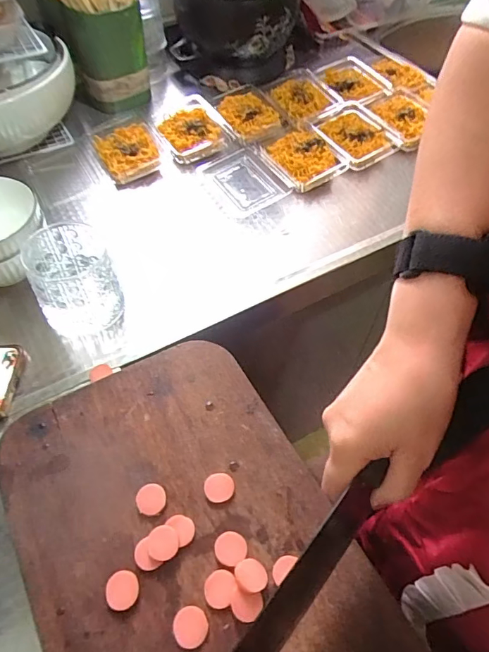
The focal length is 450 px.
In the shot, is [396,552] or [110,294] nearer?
[396,552]

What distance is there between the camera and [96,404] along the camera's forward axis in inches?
15.49

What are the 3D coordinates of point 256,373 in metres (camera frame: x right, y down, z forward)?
(0.030, 0.118, 1.111)

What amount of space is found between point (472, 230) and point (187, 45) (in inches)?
27.99

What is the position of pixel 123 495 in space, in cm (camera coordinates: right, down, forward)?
(-9.3, 13.1, 34.8)

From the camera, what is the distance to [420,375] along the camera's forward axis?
0.806ft

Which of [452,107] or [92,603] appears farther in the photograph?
[92,603]

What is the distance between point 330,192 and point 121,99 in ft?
1.20

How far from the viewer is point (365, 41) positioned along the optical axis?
2.807 feet

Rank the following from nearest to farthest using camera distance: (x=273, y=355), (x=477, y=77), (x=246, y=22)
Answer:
(x=477, y=77) < (x=246, y=22) < (x=273, y=355)

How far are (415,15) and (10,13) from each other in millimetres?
777

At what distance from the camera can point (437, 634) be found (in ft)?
1.15

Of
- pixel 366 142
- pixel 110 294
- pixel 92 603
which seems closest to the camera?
pixel 92 603

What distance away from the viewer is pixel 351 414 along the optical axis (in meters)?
0.26

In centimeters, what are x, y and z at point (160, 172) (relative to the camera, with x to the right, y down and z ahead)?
(-11.6, -21.1, 62.2)

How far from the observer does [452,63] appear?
266 millimetres

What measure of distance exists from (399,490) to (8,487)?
0.29 m

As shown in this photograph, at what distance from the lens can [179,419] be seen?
385 millimetres

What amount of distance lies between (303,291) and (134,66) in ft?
1.72

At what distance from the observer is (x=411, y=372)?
9.73 inches

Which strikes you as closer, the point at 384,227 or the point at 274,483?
the point at 274,483

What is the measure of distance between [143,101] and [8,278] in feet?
1.37

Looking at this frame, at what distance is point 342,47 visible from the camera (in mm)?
831
